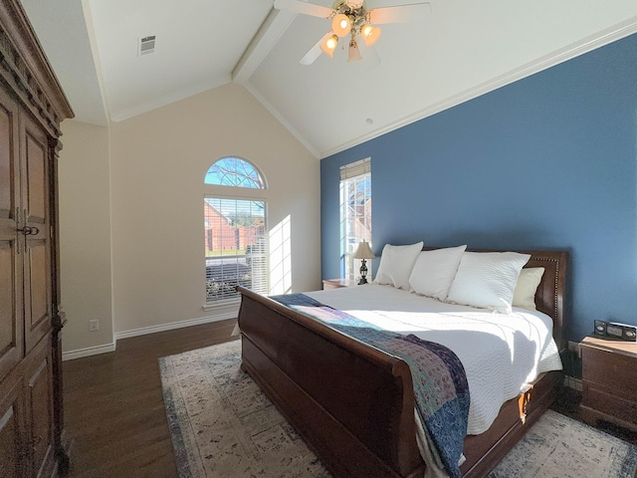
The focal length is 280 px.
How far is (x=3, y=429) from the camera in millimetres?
903

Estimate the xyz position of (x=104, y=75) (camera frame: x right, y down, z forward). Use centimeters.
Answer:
(-197, -150, 260)

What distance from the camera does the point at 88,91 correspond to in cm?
241

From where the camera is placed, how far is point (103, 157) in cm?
310

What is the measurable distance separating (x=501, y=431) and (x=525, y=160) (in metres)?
2.20

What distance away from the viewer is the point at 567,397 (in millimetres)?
2193

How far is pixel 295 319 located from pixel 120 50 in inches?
106

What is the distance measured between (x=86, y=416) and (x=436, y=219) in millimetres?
3607

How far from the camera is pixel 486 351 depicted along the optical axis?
150 cm

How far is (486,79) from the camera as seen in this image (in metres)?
2.71

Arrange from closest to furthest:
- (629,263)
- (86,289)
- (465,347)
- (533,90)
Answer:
(465,347), (629,263), (533,90), (86,289)

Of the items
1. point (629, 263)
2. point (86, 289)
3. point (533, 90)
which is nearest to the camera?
point (629, 263)

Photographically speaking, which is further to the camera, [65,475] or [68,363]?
[68,363]

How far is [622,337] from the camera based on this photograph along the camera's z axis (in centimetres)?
191

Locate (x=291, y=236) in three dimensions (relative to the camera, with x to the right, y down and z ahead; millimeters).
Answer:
(-466, -42, 4809)

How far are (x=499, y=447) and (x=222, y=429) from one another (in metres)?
1.66

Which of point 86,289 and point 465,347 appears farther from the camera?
point 86,289

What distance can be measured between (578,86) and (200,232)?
4287mm

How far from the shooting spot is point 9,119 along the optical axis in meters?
0.97

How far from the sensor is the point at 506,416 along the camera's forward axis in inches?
62.2

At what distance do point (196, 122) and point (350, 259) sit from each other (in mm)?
3040

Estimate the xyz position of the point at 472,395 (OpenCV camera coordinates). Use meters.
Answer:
(0.72, 0.73, 1.32)

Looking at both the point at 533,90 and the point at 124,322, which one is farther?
the point at 124,322
